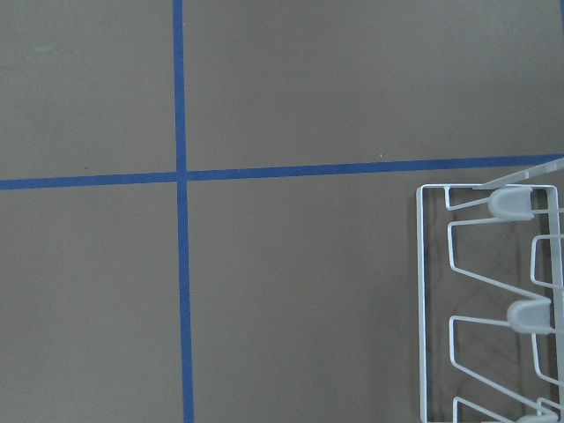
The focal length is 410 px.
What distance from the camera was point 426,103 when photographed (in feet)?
1.334

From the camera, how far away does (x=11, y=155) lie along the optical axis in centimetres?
43.2

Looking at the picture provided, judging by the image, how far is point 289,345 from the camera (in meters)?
0.397

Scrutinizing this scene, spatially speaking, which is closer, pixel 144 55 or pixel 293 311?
pixel 293 311

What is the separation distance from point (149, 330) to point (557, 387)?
38.9 cm

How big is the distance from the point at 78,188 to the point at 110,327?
0.147m

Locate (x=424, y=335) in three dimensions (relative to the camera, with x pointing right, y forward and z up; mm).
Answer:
(135, 389, -116)

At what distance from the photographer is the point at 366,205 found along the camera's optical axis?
403mm

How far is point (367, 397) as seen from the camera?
15.30 inches

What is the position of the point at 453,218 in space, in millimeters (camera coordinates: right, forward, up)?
(166, 396, -6)

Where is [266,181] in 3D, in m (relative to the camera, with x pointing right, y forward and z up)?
(-0.016, 0.411, 0.032)

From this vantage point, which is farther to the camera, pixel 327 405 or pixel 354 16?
pixel 354 16

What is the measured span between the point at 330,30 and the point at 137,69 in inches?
8.07

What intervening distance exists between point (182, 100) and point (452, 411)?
1.321 ft

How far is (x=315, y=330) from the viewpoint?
397mm

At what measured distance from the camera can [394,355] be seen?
1.279 feet

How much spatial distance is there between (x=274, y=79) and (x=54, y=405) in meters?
0.398

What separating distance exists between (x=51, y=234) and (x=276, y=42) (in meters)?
0.306

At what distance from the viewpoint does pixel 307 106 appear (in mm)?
414

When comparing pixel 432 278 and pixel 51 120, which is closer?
pixel 432 278

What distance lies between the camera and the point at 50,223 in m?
0.424
